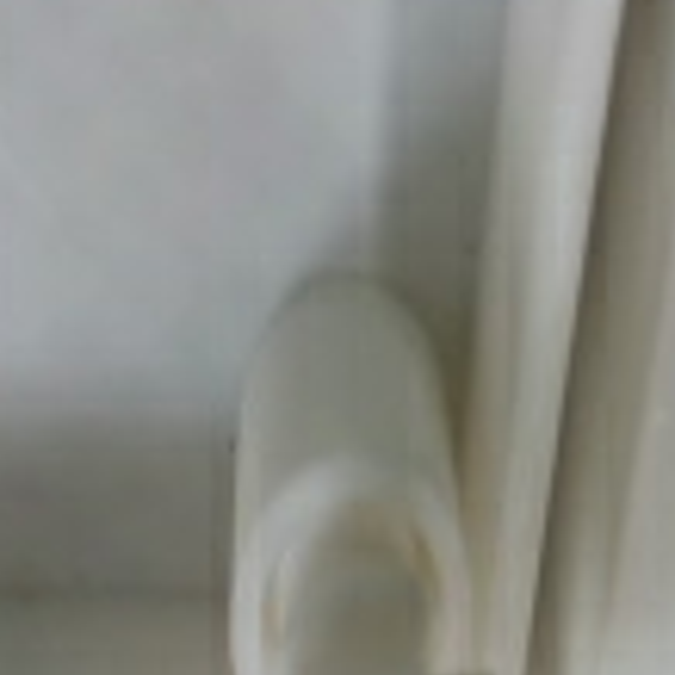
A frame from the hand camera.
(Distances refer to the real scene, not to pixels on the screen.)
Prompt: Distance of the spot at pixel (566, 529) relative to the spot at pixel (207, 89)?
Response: Best guess: 7 centimetres.

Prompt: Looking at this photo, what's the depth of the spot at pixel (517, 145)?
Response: 14 centimetres or so.

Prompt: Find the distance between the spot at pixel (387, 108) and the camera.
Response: I'd say 14 centimetres.

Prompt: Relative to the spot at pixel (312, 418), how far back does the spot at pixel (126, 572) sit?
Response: Something like 3 centimetres.

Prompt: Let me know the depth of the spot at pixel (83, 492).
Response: Around 16 centimetres.

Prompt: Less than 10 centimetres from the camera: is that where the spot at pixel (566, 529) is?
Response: No.

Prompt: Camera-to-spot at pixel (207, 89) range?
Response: Its depth is about 14 centimetres.

